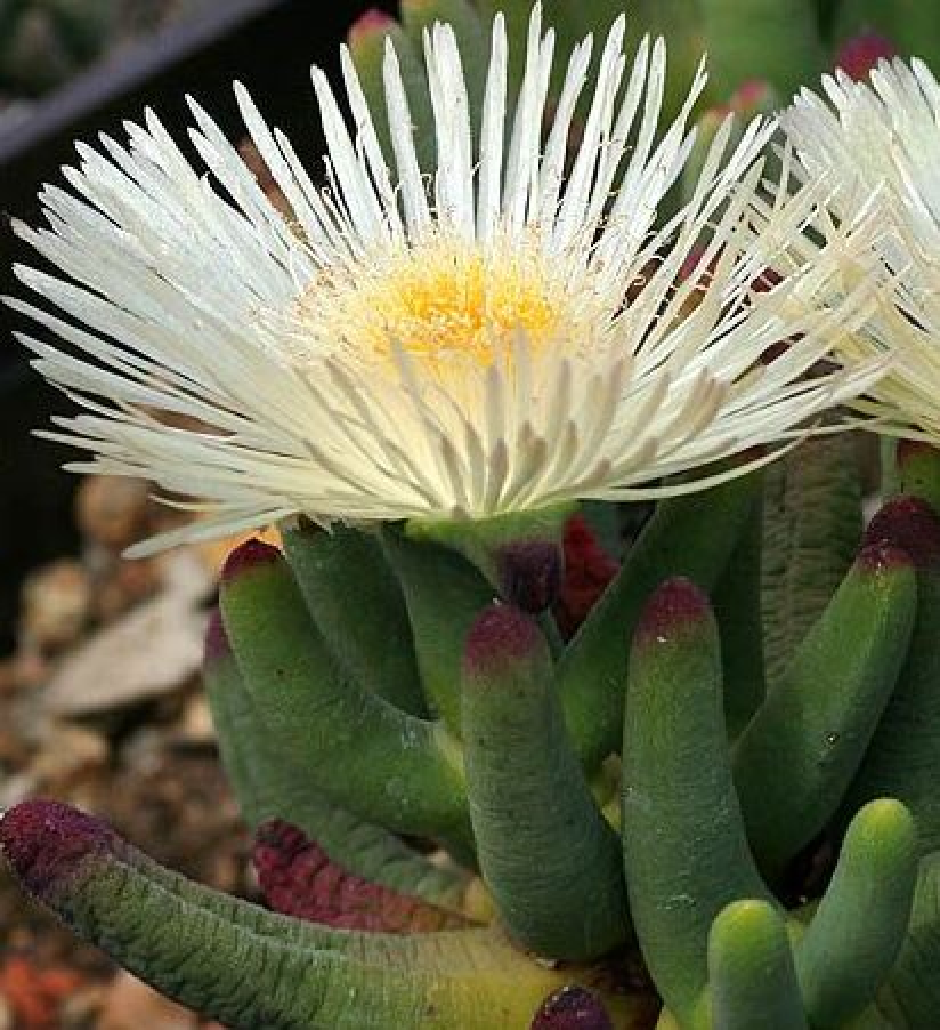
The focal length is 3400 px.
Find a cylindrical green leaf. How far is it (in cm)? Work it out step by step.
Location: (537, 798)
Edge pixels: (487, 615), (578, 958)
Span in pixels = √((578 - 487)² + (958 - 615)²) = 355 px
Real span ≈ 2.2 cm
Depth = focal length × real span / span in pixels = 3400 × 2.2 / 355 = 21.1 cm
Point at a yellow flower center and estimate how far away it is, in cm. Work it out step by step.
Location: (443, 304)
Edge pixels: (302, 309), (585, 298)
Span in pixels = √((585 - 302)² + (309 - 298)²) = 283 px
Real span ≈ 1.8 cm
Depth = focal length × real span / span in pixels = 3400 × 1.8 / 283 = 21.6 cm
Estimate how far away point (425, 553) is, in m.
0.211
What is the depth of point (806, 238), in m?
0.213
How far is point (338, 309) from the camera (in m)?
0.222
